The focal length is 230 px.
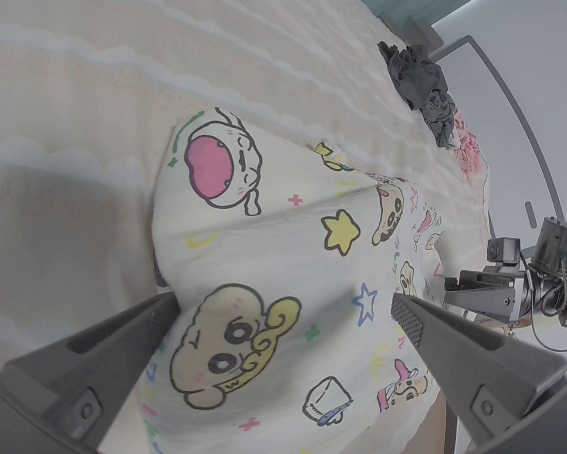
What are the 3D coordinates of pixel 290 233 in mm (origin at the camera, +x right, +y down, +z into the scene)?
(3, 3, 94)

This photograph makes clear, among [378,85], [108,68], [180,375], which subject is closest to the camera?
[180,375]

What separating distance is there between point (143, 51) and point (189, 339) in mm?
170

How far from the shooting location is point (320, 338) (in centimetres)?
9.9

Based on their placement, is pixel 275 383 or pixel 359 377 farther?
pixel 359 377

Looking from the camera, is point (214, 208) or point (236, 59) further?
point (236, 59)

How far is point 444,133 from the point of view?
56.7 centimetres

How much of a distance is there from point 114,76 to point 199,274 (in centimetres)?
12.6

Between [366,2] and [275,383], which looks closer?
[275,383]

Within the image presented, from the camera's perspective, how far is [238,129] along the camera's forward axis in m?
0.10

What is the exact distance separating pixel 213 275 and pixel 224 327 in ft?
0.06

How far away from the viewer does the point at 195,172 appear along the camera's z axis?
0.293ft

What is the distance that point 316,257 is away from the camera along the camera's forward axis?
10.0cm

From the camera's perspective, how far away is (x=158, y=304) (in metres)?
0.08

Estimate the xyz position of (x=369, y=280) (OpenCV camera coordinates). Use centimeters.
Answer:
(4.8, 3.1, 12.5)

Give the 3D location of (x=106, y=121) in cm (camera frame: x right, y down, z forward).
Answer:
(-9.5, -5.2, 9.2)

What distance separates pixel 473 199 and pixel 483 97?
847mm

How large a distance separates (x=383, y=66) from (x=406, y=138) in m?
0.28

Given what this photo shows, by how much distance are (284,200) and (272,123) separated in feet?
0.29

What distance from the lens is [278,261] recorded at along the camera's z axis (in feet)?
0.29

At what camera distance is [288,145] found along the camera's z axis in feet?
0.39

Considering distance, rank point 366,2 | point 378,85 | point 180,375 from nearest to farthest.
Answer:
point 180,375 → point 378,85 → point 366,2

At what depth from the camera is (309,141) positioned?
18.8 centimetres
